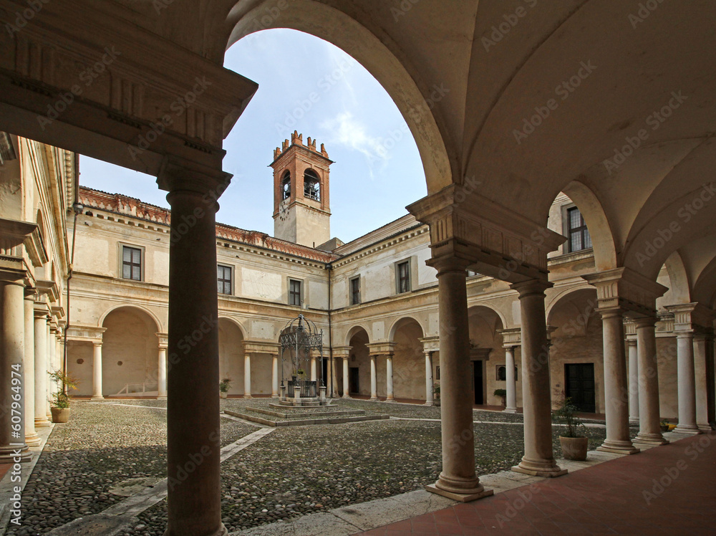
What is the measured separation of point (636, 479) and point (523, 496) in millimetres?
2127

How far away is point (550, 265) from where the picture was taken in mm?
17078

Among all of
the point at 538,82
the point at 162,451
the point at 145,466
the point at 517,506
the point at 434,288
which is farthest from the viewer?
the point at 434,288

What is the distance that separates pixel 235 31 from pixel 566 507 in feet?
18.4

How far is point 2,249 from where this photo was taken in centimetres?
666

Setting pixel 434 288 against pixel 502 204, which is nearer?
pixel 502 204

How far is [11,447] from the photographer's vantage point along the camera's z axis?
269 inches

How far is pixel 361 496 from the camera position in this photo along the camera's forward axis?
17.2ft

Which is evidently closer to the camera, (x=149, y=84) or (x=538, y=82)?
(x=149, y=84)

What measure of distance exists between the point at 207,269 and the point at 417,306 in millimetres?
19464

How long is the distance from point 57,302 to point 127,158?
1302cm

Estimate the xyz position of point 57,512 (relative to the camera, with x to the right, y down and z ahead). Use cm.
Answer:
(-312, 254, 473)

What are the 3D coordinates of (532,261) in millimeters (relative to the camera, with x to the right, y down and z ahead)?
(2539, -99, 6625)

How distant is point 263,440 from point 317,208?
27.9 metres

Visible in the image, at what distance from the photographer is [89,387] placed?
2148 cm

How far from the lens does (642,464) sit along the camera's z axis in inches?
277

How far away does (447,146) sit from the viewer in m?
5.54

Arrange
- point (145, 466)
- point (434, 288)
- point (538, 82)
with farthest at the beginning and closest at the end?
1. point (434, 288)
2. point (145, 466)
3. point (538, 82)

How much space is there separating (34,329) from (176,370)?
8.65m

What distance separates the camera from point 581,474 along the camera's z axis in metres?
6.28

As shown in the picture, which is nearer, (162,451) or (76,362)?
(162,451)

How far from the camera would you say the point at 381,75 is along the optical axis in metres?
5.35

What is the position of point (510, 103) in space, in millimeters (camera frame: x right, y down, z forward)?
(1886, -2028, 5613)
